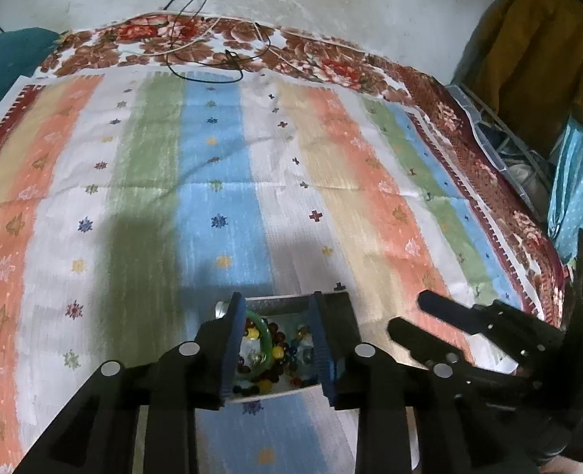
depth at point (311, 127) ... 0.533 m.
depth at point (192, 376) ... 0.070 m.
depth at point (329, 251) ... 0.370 m.
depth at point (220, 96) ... 0.497 m.
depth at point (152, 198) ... 0.324 m.
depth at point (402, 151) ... 0.630 m.
